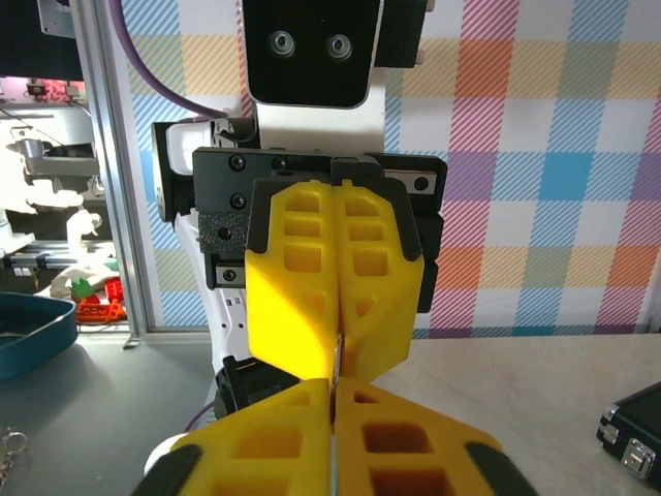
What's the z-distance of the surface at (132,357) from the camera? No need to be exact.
69 centimetres
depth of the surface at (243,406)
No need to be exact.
41 centimetres
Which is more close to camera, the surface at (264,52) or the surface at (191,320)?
the surface at (264,52)
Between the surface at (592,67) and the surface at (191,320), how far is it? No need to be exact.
83 centimetres
